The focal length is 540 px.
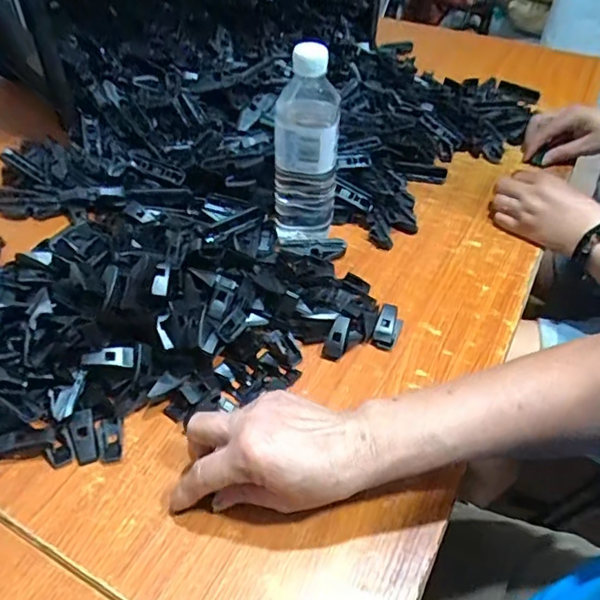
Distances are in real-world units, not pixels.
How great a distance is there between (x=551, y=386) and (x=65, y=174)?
1.943ft

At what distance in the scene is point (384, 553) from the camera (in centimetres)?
37.5

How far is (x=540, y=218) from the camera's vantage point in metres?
0.627

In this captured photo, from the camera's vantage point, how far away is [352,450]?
1.147ft

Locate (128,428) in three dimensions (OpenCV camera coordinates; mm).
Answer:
(-141, 106, 442)

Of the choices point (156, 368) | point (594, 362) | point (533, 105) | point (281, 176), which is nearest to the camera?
point (594, 362)

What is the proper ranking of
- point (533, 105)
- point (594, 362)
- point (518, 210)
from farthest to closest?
point (533, 105) → point (518, 210) → point (594, 362)

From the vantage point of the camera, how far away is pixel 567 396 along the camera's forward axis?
0.350 m

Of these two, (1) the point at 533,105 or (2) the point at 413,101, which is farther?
(1) the point at 533,105

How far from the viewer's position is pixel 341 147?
697 millimetres

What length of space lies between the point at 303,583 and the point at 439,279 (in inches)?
13.77

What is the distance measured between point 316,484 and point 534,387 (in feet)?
0.520

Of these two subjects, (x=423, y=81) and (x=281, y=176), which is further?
(x=423, y=81)

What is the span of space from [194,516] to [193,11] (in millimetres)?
924

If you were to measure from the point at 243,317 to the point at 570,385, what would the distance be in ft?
0.933

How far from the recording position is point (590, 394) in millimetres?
348

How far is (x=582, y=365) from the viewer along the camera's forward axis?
0.360 m

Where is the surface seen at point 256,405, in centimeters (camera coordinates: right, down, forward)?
(-3.0, 7.2, 36.7)

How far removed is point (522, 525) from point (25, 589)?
0.435 m

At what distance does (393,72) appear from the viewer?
0.859 meters

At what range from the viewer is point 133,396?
0.459 meters

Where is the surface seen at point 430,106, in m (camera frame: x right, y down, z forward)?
(0.206, -0.305, 0.848)

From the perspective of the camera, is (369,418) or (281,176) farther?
(281,176)
